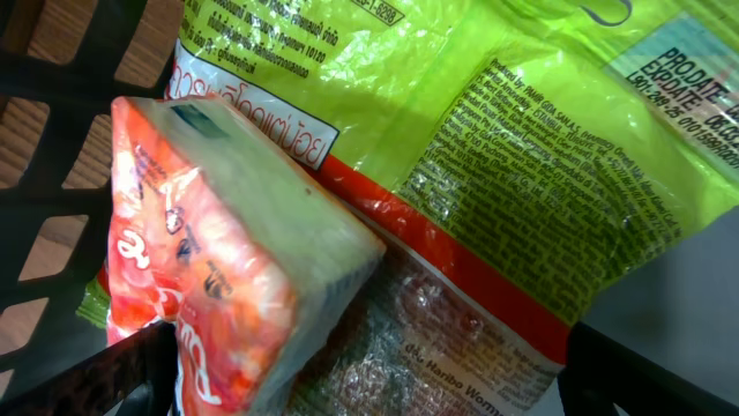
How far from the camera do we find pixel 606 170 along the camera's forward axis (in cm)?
7.7

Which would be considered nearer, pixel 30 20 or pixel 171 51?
pixel 30 20

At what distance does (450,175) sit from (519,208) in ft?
0.053

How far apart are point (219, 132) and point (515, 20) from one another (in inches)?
2.56

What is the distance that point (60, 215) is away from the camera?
0.110 metres

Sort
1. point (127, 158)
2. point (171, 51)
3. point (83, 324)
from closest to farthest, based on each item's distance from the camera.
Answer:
point (127, 158), point (171, 51), point (83, 324)

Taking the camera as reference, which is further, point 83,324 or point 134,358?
point 83,324

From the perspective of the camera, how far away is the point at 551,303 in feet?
0.254

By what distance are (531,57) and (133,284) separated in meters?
0.097

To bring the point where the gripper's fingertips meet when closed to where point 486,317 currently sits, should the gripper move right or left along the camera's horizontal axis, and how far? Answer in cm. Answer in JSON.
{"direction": "right", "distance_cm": 2.6}

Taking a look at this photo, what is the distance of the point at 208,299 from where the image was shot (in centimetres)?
6.6

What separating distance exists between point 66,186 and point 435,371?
11.2 cm

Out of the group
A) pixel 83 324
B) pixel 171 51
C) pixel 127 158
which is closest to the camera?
pixel 127 158

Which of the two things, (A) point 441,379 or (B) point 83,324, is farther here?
(B) point 83,324

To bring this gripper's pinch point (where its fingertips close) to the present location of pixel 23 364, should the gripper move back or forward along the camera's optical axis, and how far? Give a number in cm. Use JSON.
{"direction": "forward", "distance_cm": 4.1}

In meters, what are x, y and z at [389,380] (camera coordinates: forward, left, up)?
(0.090, -0.005, -0.042)

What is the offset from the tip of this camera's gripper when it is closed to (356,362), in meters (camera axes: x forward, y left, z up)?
(-0.004, 0.003, -0.004)

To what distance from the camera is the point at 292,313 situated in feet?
0.200

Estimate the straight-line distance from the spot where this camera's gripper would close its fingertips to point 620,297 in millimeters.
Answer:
72

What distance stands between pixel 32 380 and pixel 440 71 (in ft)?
0.610

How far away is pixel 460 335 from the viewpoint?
84mm

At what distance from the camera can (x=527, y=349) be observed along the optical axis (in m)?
0.079

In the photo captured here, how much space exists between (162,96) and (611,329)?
0.146 m

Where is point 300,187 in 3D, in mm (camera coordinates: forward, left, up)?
(77, 14, 4)

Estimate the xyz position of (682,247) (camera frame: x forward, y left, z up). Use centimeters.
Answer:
(9.8, -8.3, -1.0)

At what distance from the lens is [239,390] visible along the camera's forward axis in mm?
67

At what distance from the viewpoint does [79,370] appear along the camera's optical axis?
67 millimetres
